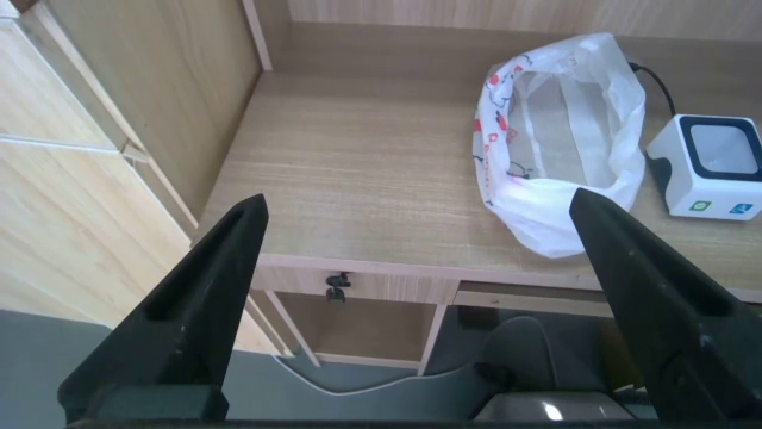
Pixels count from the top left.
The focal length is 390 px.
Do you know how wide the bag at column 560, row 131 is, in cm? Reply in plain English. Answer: Measured across, the bag at column 560, row 131 comes to 20.5cm.
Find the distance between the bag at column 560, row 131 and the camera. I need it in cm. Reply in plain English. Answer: From the viewpoint of this photo, the bag at column 560, row 131 is 53.6cm away.
